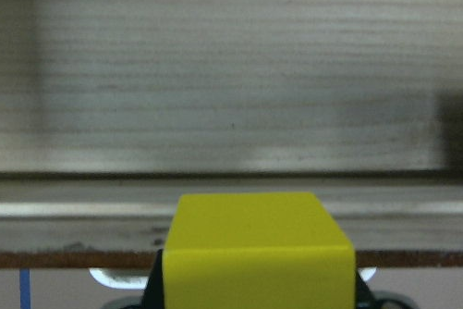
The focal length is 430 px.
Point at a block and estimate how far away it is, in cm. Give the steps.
Location: (259, 265)
Endpoints: (163, 264), (355, 264)
Span in the image = 355 − 163 = 192 px
True span ≈ 5.3 cm
Depth = focal length × true span ÷ span in the image = 430 × 5.3 ÷ 192 = 11.9 cm
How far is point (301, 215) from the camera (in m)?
0.14
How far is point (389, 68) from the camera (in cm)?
24.7
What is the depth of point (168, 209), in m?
0.23
